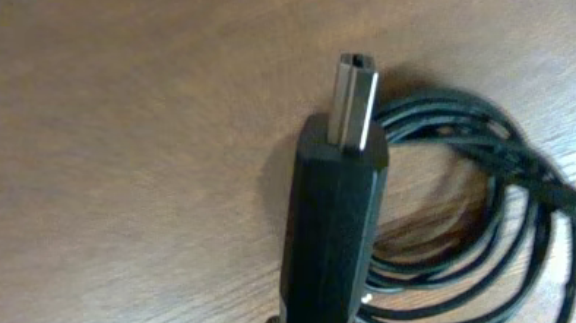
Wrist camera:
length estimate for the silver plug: 1.3 centimeters
